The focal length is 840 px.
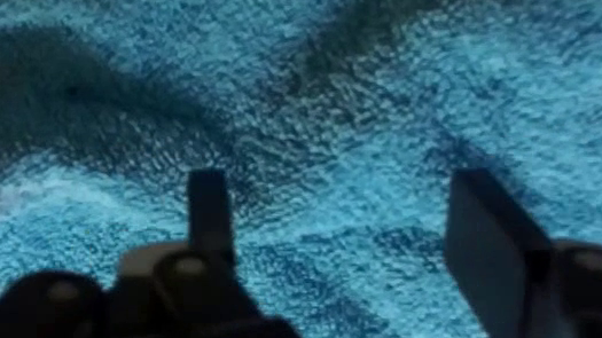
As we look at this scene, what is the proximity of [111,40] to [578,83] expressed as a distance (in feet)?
0.357

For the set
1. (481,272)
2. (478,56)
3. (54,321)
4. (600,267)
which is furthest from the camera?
(478,56)

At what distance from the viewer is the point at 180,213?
0.668 feet

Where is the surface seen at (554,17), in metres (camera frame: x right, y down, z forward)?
(0.054, -0.033, 0.189)

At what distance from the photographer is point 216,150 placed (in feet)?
0.656

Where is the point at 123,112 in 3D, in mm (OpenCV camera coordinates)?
(-44, -14, 202)

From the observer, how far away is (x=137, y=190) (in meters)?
0.201

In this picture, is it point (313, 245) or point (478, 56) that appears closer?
point (478, 56)

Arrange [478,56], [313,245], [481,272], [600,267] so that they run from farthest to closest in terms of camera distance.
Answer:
[313,245], [478,56], [481,272], [600,267]

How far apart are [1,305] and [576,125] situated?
5.55 inches

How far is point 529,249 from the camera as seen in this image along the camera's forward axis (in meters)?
0.139

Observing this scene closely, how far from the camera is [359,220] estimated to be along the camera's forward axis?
0.686ft

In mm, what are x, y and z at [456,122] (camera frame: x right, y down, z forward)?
(35, -11, 200)

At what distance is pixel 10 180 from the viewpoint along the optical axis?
0.632ft

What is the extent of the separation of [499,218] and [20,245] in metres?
0.130

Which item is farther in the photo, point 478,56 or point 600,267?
point 478,56

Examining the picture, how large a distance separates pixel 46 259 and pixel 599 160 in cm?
14.0

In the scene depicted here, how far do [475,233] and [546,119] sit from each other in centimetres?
5.4

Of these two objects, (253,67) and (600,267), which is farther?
(253,67)

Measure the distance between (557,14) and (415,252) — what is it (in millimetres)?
67

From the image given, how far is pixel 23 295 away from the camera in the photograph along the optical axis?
11.3 cm

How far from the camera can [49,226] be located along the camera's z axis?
215 mm

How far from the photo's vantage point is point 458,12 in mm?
189
